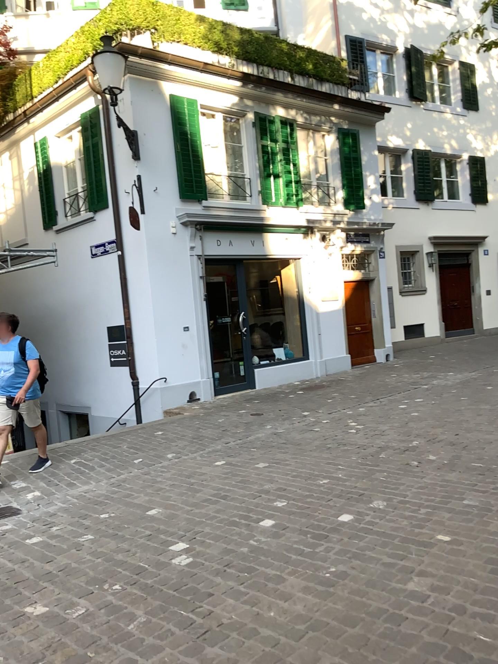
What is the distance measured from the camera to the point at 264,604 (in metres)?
2.58

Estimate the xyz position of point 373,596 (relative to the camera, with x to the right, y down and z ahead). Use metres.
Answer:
(0.57, 1.24, 2.53)

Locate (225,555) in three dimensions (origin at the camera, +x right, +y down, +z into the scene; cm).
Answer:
(-13, 133, 319)

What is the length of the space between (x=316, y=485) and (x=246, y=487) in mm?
593

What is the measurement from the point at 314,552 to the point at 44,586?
58.3 inches

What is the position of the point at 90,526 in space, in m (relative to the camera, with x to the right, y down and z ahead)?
(-1.13, 1.45, 3.97)

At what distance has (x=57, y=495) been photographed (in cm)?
500

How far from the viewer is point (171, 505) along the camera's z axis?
4.28m

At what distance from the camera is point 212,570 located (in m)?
3.00

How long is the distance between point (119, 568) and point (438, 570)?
1.73 metres

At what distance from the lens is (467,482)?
3961 mm

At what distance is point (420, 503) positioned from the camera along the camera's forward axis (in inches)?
144

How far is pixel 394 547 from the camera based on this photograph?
9.92 ft

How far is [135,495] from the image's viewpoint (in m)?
4.71

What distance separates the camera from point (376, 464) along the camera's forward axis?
4.71m
